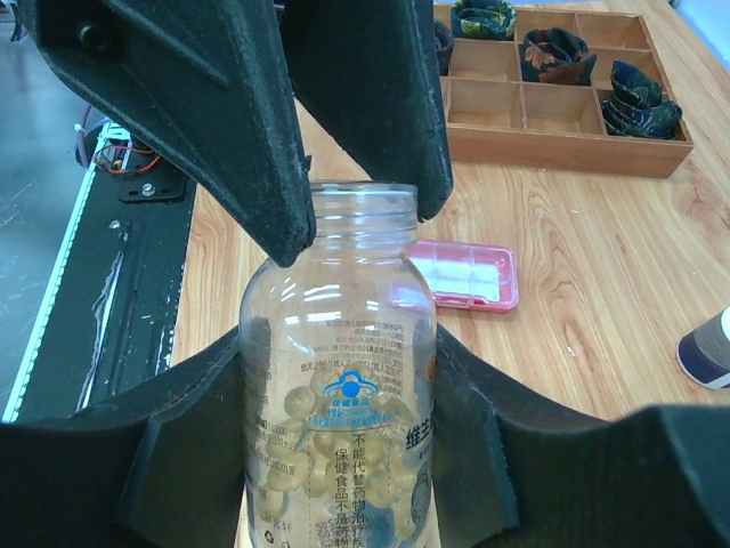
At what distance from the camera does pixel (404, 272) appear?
roughly 10.0 cm
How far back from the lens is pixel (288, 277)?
roughly 10.0 cm
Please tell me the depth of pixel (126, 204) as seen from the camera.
roughly 47.7 cm
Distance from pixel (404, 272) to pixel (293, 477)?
roughly 5.1 cm
